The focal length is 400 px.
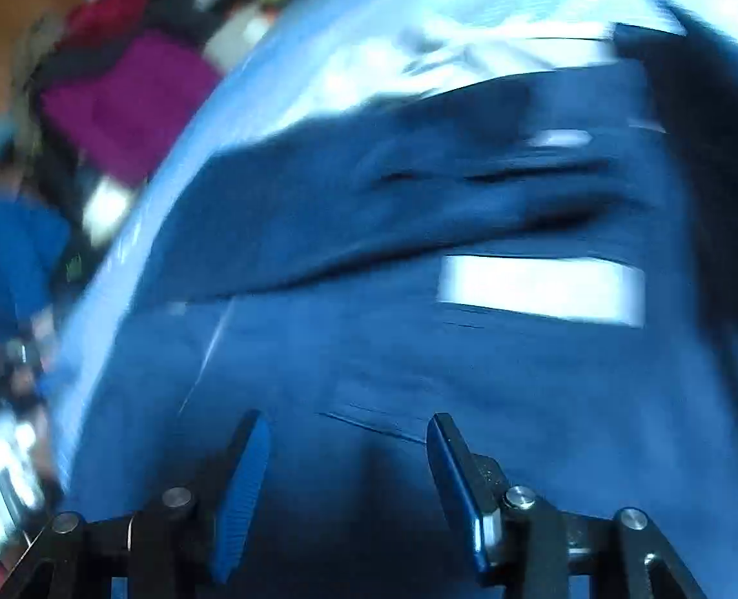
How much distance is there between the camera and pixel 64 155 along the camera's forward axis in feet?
3.086

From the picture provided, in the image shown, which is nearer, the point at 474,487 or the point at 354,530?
the point at 474,487

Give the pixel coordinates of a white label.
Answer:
(541, 288)

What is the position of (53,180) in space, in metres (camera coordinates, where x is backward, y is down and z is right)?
(-0.942, -0.407, -1.007)

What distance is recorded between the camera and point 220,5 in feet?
3.685

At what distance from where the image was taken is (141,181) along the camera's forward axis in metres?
1.083

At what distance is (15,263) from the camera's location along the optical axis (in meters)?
0.818

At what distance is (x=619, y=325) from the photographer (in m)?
0.135

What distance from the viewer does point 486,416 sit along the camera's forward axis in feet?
0.485

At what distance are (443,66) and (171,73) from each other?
1238mm

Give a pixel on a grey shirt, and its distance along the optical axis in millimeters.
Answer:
[480,52], 279 millimeters

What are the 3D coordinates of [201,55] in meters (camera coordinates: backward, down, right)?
(-1.153, -0.900, -0.589)

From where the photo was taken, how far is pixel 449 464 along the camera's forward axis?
92 millimetres

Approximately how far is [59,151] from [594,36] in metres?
1.386

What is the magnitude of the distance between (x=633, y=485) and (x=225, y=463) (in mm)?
129

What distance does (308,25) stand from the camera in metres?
0.545

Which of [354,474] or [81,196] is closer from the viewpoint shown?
[354,474]

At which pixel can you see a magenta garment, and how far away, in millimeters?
(137,97), 1021 millimeters

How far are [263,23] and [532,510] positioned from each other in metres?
1.550

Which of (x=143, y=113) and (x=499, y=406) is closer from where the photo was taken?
(x=499, y=406)
